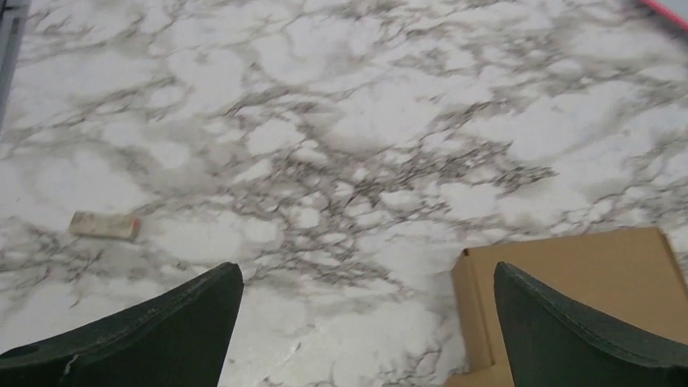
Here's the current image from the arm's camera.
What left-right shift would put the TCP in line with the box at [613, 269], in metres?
Centering the tool tip on the box at [613, 269] calls for a sideways translation of 0.192 m to the right.
